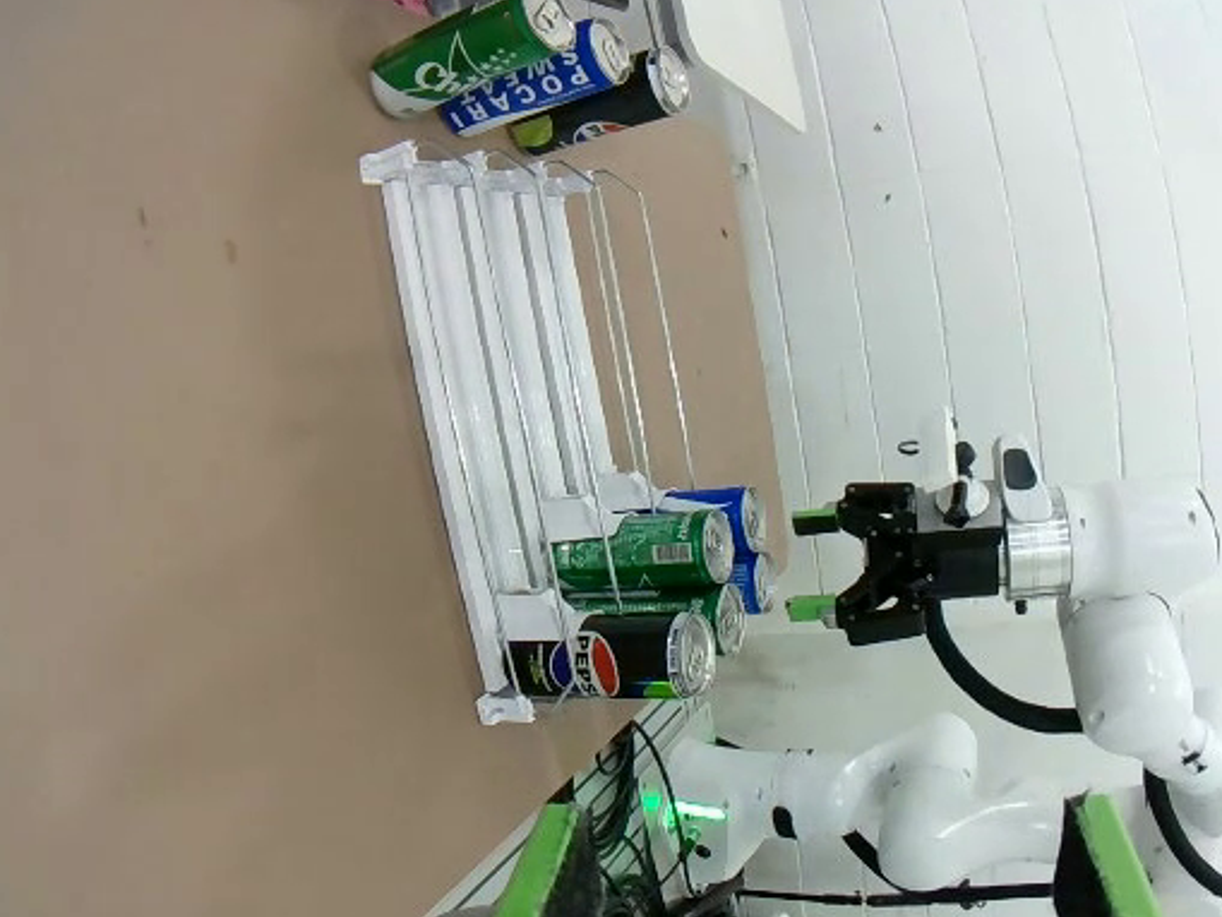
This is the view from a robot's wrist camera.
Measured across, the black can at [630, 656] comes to 0.052 m.
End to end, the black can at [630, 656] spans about 0.139 m.
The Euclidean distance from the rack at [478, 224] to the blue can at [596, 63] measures 0.141 m.
